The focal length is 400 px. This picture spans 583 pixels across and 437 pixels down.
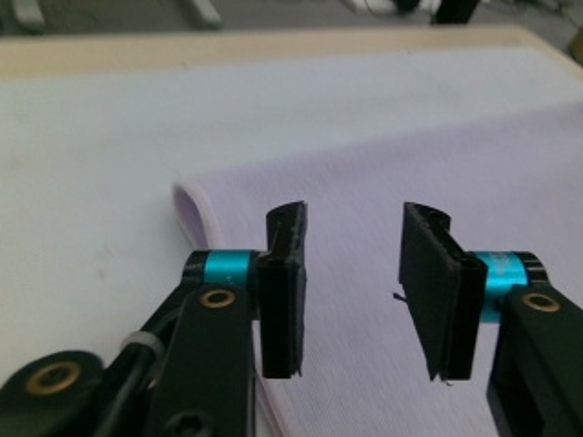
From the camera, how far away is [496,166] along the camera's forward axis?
265mm

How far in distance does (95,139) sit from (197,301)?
169mm

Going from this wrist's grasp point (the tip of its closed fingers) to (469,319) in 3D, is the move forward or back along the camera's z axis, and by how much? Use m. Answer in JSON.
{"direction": "back", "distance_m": 0.040}

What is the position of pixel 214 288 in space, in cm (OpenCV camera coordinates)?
(-1.4, 1.3, 7.2)

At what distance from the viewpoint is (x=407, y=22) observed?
201.2cm

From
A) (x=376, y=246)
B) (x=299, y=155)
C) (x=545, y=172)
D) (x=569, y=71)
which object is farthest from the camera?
(x=569, y=71)

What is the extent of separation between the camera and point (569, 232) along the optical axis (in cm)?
23.8

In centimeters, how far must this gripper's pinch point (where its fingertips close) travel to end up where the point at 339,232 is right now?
8.7

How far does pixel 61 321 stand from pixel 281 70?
0.212 metres

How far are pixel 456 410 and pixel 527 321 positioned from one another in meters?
0.113

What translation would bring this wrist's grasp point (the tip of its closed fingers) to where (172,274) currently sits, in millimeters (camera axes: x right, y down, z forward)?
(-66, 16, 54)

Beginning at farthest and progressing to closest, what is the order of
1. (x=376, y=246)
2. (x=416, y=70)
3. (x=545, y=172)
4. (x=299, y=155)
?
1. (x=416, y=70)
2. (x=545, y=172)
3. (x=299, y=155)
4. (x=376, y=246)

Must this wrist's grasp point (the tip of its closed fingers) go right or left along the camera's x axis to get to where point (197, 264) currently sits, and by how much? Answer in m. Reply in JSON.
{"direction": "left", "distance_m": 0.035}

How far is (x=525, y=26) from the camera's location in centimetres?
239.9

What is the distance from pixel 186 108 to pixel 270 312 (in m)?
0.188

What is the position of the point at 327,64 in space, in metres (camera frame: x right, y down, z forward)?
(0.028, -0.118, 0.303)

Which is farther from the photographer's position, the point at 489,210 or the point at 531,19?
the point at 531,19

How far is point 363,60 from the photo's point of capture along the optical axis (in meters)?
0.319

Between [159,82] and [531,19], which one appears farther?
[531,19]

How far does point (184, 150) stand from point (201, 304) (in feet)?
0.525

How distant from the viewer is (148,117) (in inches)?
8.84

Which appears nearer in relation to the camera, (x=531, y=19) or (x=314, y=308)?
(x=314, y=308)

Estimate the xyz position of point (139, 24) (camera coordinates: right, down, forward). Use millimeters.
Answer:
(-552, -707, 1467)

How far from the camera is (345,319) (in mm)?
169

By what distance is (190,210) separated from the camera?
0.608 feet

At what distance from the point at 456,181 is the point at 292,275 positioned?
204 millimetres

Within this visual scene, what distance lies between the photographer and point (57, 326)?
0.146m
